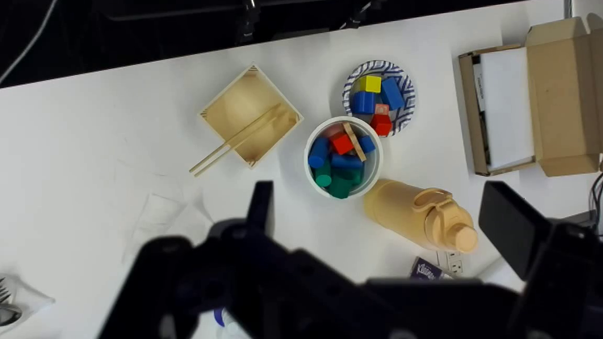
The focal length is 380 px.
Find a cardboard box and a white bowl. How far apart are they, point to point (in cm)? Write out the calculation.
Cardboard box: pixel (567, 50), depth ~ 76.9 cm
White bowl: pixel (363, 130), depth ~ 71.4 cm
Gap across the image ~ 44.9 cm
Depth gap = 76.9 - 71.4 = 5.5 cm
Straight-line distance = sqrt(gap across the image**2 + depth gap**2) = sqrt(44.9**2 + 5.5**2) = 45.2 cm
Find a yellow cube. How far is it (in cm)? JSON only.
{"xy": [367, 81], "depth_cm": 73.2}
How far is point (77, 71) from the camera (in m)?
1.307
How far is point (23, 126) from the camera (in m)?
0.624
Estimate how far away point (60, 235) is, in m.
0.644
